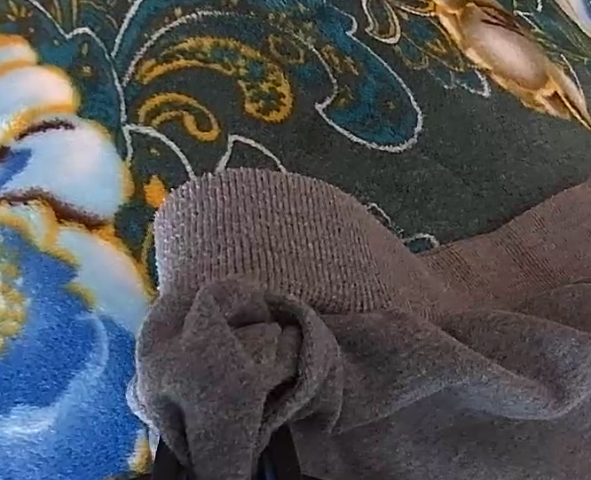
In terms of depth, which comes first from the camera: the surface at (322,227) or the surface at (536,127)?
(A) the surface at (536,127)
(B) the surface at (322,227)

(B) the surface at (322,227)

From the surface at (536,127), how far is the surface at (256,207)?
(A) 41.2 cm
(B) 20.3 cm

(B) 20.3 cm

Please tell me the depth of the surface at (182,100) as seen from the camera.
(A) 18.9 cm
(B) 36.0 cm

(A) 18.9 cm

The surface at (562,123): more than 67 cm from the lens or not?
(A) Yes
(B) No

(B) No

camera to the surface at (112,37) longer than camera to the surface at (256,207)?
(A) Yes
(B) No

(A) Yes

